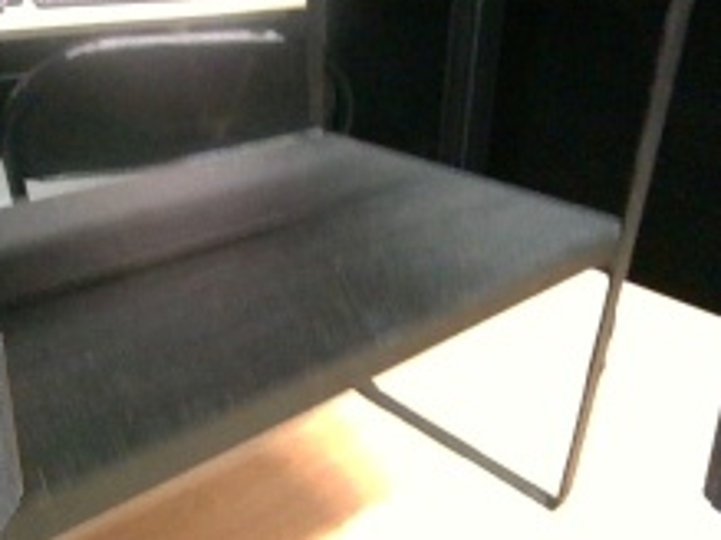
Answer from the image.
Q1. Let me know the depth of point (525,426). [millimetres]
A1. I'd say 331 mm.

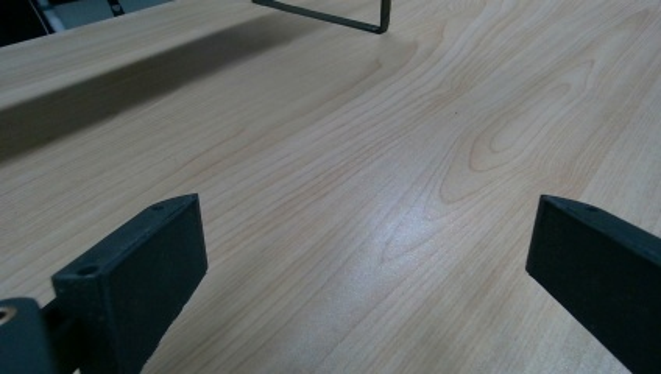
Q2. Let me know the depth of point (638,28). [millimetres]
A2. I'd say 214 mm.

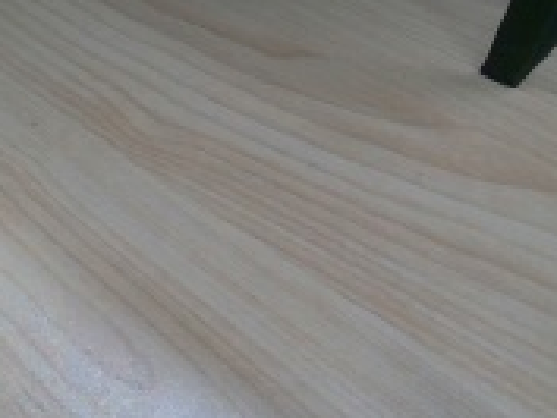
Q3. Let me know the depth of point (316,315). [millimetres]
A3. I'd say 117 mm.

